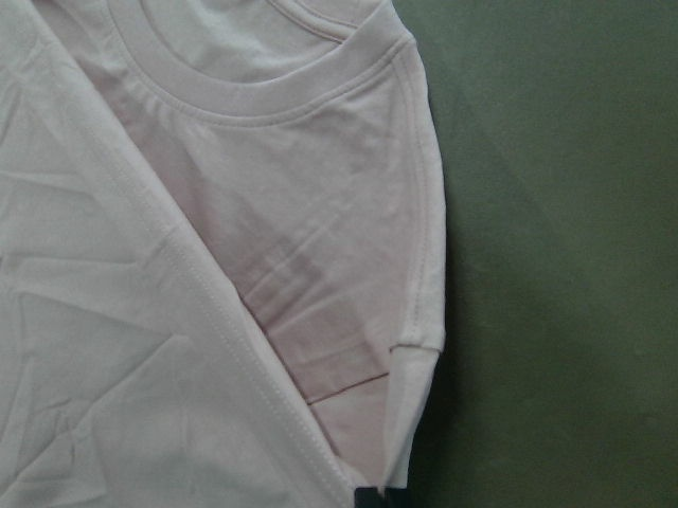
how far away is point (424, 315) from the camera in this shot approx. 182 mm
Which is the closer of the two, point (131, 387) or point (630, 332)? point (630, 332)
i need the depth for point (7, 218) approx. 246 mm
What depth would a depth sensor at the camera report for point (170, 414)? approx. 219 mm
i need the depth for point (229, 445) approx. 212 mm
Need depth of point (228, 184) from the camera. approx. 224 mm
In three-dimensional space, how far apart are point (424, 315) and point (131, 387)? approx. 139 mm
